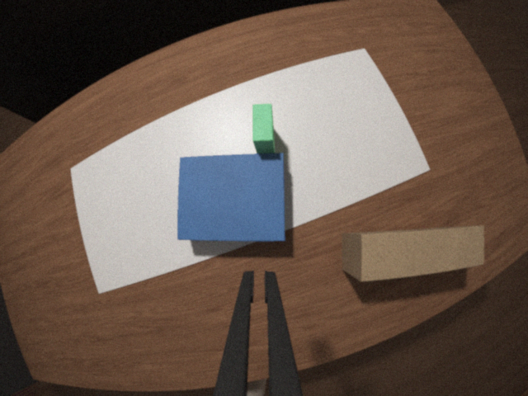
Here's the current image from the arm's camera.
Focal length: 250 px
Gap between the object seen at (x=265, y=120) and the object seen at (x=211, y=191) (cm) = 0.5
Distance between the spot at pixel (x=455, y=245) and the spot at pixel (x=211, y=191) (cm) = 32.6
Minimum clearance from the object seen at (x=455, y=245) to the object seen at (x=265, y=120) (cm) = 14.9
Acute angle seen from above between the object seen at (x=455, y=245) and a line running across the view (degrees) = 0
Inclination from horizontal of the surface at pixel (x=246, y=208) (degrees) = 0
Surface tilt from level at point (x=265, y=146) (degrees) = 90
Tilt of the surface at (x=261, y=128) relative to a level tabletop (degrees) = 0
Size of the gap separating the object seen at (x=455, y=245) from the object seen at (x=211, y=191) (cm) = 8.5
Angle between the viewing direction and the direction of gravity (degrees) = 8
